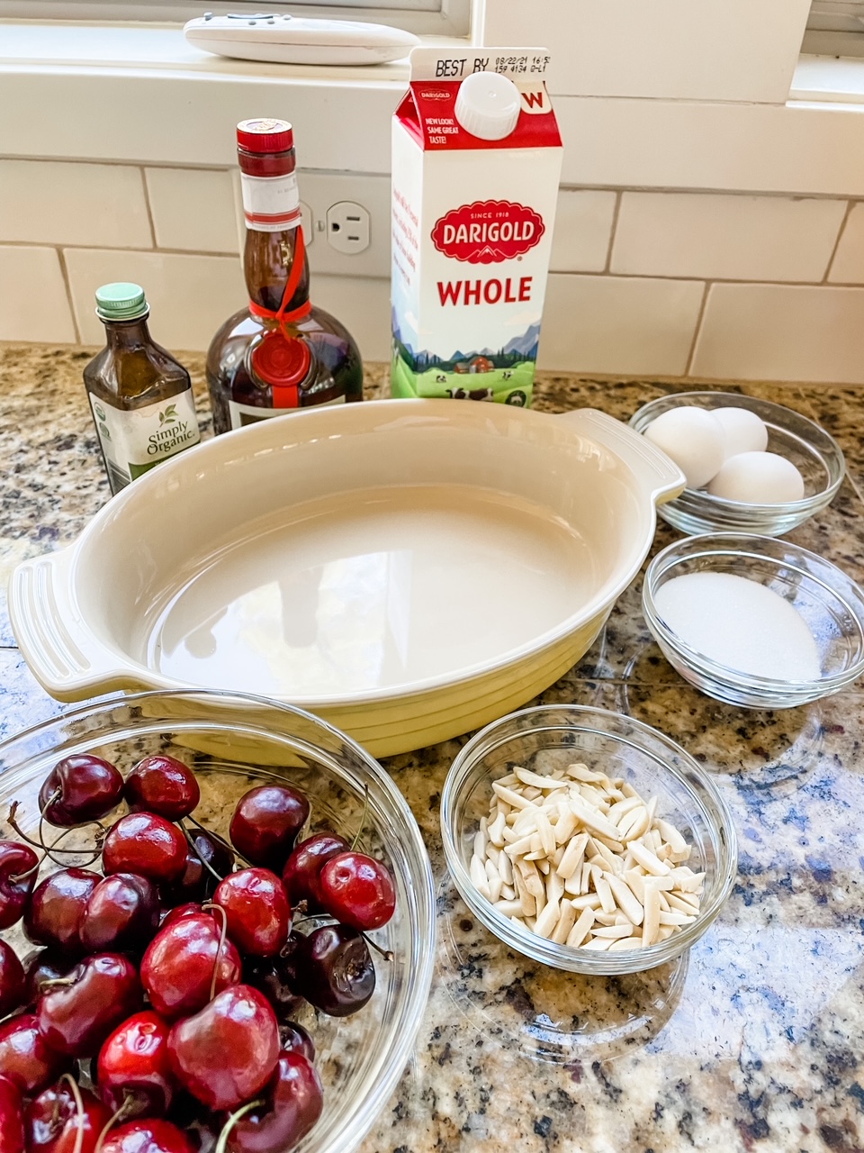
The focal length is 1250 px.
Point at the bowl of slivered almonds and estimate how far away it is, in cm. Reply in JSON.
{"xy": [587, 839], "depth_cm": 52.6}
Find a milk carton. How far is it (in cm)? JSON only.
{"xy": [470, 222], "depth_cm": 64.3}
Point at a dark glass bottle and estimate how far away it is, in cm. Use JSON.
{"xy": [279, 303], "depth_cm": 66.4}
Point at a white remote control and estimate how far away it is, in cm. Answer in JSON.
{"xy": [299, 40], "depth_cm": 72.8}
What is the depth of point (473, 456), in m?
0.71
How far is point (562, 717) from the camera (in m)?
0.58
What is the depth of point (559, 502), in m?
0.70
